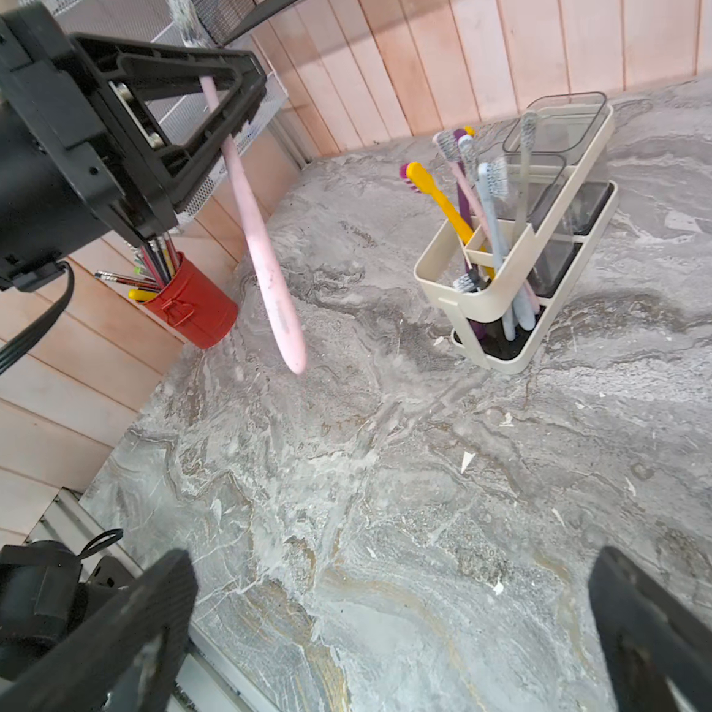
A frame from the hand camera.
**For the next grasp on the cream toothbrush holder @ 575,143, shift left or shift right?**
right

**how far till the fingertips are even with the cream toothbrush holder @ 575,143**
13.7 in

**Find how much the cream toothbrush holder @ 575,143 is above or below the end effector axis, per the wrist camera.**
up: 2.8 in

